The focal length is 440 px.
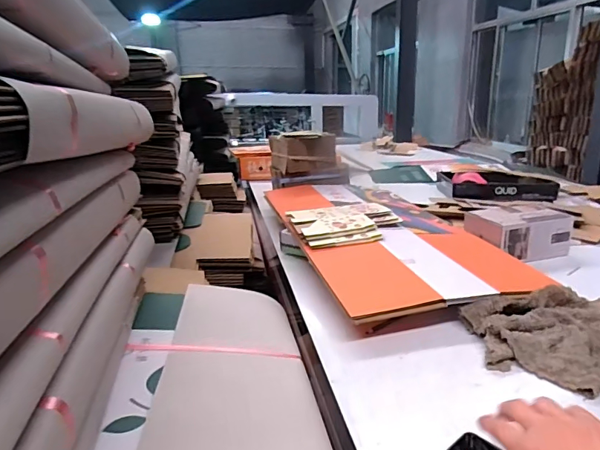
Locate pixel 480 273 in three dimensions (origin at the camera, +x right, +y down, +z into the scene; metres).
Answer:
(0.347, 0.094, 0.809)

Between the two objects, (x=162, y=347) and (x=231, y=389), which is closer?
(x=231, y=389)

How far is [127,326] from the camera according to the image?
618mm

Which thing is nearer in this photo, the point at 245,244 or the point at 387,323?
the point at 387,323

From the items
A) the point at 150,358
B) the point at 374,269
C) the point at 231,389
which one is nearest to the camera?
the point at 231,389

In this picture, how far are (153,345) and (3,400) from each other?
0.357 meters

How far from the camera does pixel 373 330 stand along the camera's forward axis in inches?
27.14

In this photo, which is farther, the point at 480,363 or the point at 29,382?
the point at 480,363

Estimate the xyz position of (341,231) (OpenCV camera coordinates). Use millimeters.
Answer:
(90, 14, 935)

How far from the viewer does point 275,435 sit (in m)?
0.477

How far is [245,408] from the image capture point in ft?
1.650

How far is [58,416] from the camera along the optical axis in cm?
33.2

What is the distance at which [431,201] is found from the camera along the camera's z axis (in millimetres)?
1477

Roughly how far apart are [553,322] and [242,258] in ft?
2.656

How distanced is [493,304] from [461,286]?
59mm

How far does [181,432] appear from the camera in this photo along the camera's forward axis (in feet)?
1.486

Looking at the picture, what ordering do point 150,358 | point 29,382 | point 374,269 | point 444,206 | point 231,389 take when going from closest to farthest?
point 29,382 < point 231,389 < point 150,358 < point 374,269 < point 444,206

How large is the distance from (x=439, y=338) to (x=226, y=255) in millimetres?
715

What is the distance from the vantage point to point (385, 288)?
723 millimetres

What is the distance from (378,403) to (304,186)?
36.84 inches

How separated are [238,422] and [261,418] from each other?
1.05 inches

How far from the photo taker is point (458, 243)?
37.60 inches

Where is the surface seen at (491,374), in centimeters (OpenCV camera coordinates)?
(26.2, 20.4, 57.3)
